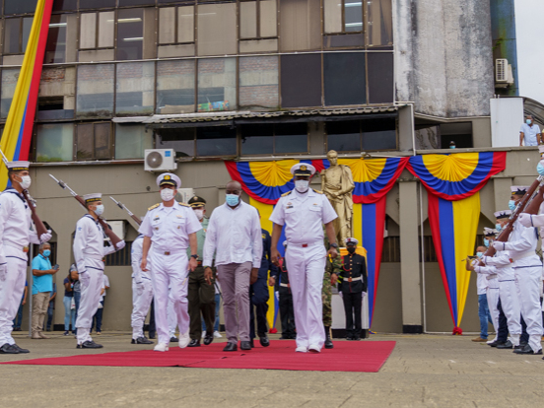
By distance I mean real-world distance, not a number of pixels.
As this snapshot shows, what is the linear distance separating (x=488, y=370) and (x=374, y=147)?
16.3m

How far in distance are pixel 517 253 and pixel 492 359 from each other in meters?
2.37

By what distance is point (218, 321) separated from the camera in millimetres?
18491

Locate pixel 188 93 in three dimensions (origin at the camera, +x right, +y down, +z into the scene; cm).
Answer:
(-244, -324, 2300)

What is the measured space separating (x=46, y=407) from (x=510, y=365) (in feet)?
17.0

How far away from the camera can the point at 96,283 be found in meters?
11.9

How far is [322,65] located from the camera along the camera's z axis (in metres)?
22.5

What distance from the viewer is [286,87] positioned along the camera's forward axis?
74.1 ft

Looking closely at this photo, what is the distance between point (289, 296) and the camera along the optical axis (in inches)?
605

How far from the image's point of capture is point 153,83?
23182 mm

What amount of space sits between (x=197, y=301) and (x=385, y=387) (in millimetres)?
6418

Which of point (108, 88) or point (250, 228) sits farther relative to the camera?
point (108, 88)

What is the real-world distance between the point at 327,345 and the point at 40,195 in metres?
15.2

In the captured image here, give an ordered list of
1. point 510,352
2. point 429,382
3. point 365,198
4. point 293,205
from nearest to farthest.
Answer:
1. point 429,382
2. point 293,205
3. point 510,352
4. point 365,198

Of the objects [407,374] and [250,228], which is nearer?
[407,374]

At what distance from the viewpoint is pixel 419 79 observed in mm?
22841

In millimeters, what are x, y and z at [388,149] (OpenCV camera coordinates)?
(3267, -1544, 22496)

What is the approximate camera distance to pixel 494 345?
13159 mm

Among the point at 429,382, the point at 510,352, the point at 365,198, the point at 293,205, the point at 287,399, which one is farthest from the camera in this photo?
the point at 365,198

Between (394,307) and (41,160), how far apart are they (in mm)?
11101

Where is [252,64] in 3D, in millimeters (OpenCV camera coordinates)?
(-558, -4035, 22806)

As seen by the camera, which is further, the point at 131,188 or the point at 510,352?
the point at 131,188

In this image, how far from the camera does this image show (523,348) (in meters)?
11.3
